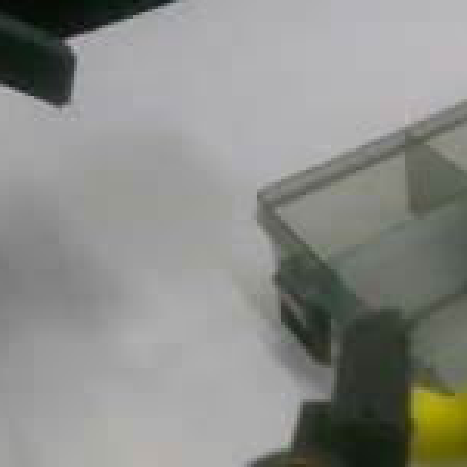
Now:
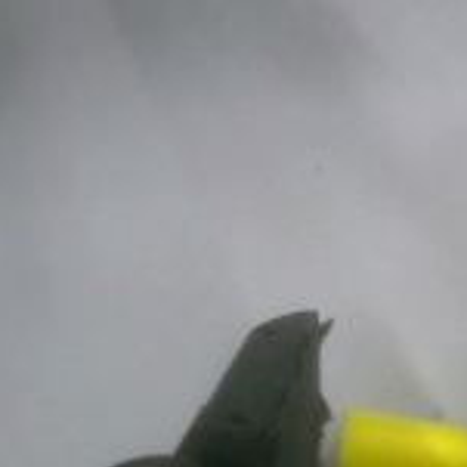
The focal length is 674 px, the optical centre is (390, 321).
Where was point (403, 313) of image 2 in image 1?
[126, 452]
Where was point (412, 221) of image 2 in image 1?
[136, 397]
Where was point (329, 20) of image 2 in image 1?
[97, 283]
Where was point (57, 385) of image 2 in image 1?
out of view
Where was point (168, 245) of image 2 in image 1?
out of view
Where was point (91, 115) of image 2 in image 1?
out of view
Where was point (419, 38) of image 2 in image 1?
[151, 285]
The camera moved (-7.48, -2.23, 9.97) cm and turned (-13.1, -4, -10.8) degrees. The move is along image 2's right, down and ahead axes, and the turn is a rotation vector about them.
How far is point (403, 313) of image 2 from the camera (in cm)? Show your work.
In image 1: (126, 452)
Lens distortion: small
Corrected for the turn = (126, 452) rotated by (13.1, 4, 10.8) degrees = (176, 250)
Shift in x = 176 - 403 = -227 px
Pixels from centre = 176 - 390 = -214 px
Depth = (focal length × move right - pixels from centre × move ahead) / shift = (674 × (-7.48) - (-214) × 9.97) / (-227) = (-5041.52 - (-2133.58)) / (-227) = -2907.94 / (-227) = 12.8 cm
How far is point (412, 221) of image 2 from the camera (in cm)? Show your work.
In image 1: (136, 397)
Lens distortion: small
Corrected for the turn = (136, 397) rotated by (13.1, 4, 10.8) degrees = (191, 199)
Shift in x = 191 - 412 = -221 px
Pixels from centre = 191 - 390 = -199 px
Depth = (focal length × move right - pixels from centre × move ahead) / shift = (674 × (-7.48) - (-199) × 9.97) / (-221) = (-5041.52 - (-1984.03)) / (-221) = -3057.49 / (-221) = 13.8 cm
